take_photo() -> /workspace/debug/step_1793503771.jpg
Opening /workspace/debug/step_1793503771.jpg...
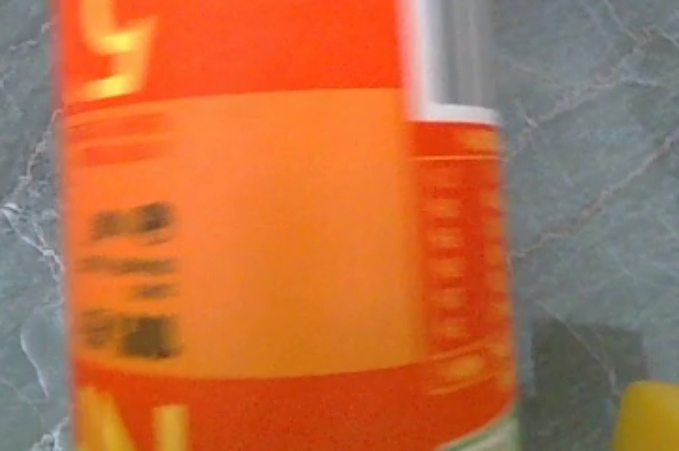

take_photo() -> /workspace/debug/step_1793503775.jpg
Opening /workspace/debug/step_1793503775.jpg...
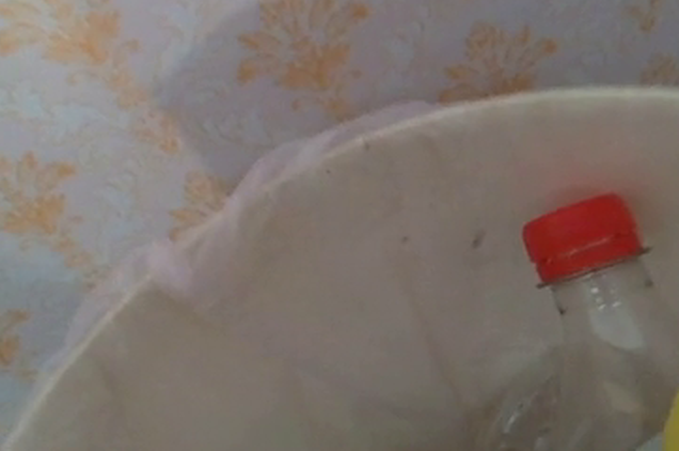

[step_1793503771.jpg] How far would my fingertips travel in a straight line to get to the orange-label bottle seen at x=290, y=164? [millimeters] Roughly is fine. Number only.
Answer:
37
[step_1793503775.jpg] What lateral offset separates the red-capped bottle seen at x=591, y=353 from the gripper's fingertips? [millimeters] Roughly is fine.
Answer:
80 right
